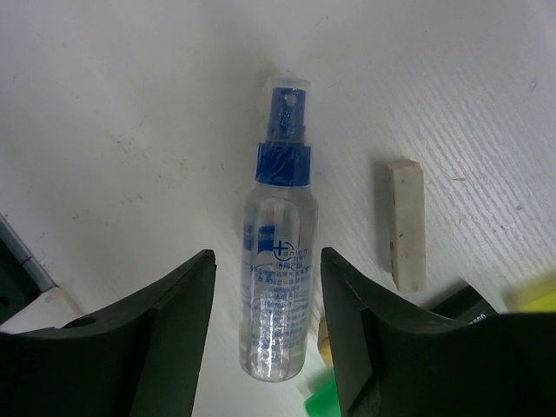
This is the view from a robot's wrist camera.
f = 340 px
dist pixel (527, 281) to the small spray bottle at pixel (280, 287)?
Options: 51.9cm | 24.2cm | 11.3cm | 111.2cm
11.3cm

How far apart are pixel (363, 182) and the desk at pixel (130, 104) in real space, point to point?
Options: 7.7cm | 11.6cm
11.6cm

For the log: distance between the white stick at pixel (407, 224) and pixel (488, 36)?
Options: 8.0cm | 24.6cm | 14.0cm
8.0cm

When you look at this picture and think about how far things are from the camera, which would you say is nearer, the white stick at pixel (407, 224) or the desk at pixel (130, 104)?
Options: the desk | the white stick
the white stick

Estimate the camera's range to the small spray bottle at pixel (280, 287).
Options: 14.5cm | 5.7cm | 9.1cm | 23.0cm
14.5cm

Let me know the depth of pixel (488, 36).
Options: 28.9cm | 13.3cm | 63.1cm
13.3cm

How far is pixel (393, 63) from me, looking through this camera?
Options: 35.1cm | 8.9cm | 14.0cm | 22.2cm
14.0cm

